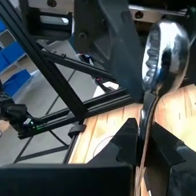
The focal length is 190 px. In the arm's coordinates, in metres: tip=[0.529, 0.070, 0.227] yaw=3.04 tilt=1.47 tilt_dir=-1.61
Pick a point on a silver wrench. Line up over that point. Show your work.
Silver wrench: pixel (162, 46)
Going straight down, the gripper lands at: (139, 123)
Error right in the picture ≈ 0.028 m
Error up in the picture ≈ -0.017 m, ignoring height (the point only appears above the landing spot because of the viewpoint)
Picture right, in the arm's axes = (cos(yaw), sin(yaw)) = (cos(3.04), sin(3.04)) = (-0.995, 0.101)
Picture up, in the arm's axes = (-sin(yaw), cos(yaw)) = (-0.101, -0.995)
Move = error right · picture right + error up · picture up = 0.028 · (-0.995, 0.101) + (-0.017) · (-0.101, -0.995) = (-0.026, 0.020) m
Target = tip + move = (0.529, 0.070) + (-0.026, 0.020) = (0.503, 0.090) m
Length of the move = √((-0.026)² + 0.020²) = 0.033 m
Lined up to begin with (within 0.02 m)? 0.033 ≥ 0.02, so no
